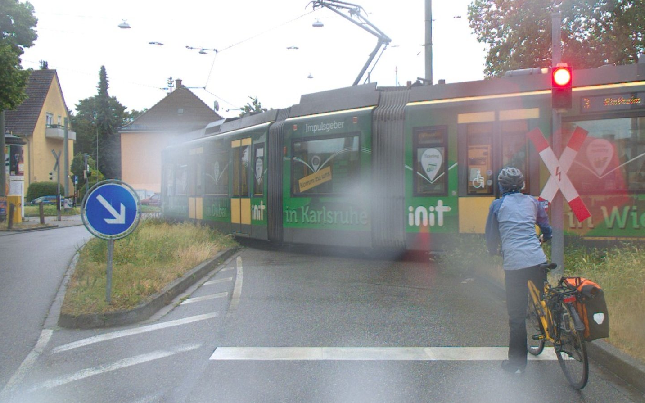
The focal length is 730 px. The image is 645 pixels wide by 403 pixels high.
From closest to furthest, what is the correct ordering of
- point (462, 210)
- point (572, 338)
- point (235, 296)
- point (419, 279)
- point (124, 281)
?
1. point (572, 338)
2. point (235, 296)
3. point (124, 281)
4. point (419, 279)
5. point (462, 210)

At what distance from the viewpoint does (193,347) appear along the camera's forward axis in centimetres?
873

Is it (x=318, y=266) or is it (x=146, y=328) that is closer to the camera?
(x=146, y=328)

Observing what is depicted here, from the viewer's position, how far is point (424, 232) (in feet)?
45.1

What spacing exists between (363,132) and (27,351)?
26.7 ft

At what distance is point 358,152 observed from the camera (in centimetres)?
1476

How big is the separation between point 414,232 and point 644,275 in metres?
6.65

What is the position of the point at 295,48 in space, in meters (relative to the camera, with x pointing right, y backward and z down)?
(-0.88, -24.04, -4.83)

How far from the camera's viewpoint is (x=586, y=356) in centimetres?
525

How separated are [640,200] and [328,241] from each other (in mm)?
6511

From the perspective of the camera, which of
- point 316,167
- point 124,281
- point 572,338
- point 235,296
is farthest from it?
point 316,167

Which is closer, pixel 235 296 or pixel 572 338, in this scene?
pixel 572 338

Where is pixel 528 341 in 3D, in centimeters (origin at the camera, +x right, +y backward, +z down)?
(169, -591, 109)

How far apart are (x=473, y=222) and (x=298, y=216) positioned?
15.1ft

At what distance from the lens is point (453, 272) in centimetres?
1198

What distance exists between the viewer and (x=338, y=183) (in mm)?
15297

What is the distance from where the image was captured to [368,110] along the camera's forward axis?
14677 millimetres

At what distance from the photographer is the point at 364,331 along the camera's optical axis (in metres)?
7.71

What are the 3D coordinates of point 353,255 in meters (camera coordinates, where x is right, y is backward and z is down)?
(0.67, -15.76, 1.10)

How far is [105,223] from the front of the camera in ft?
28.6

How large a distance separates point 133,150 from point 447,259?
191 feet

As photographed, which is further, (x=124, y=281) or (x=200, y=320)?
(x=124, y=281)

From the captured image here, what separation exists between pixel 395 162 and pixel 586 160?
3.72 meters
